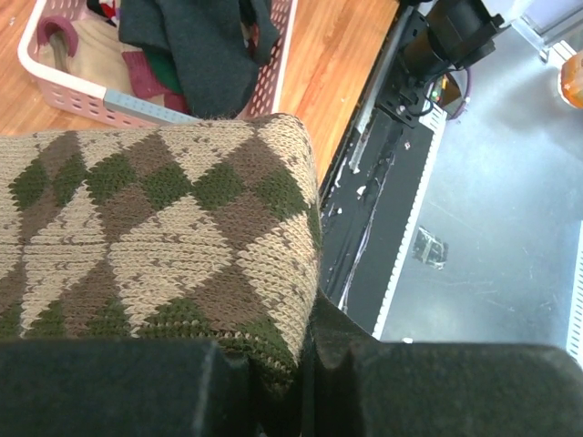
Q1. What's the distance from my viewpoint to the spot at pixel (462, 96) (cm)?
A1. 62.7cm

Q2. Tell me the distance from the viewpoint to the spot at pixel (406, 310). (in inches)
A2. 19.4in

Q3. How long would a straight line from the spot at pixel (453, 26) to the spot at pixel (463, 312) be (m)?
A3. 0.367m

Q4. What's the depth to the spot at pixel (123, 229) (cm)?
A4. 8.3cm

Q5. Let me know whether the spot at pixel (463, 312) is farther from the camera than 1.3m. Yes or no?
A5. no

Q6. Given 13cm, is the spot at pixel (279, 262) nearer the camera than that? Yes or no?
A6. yes

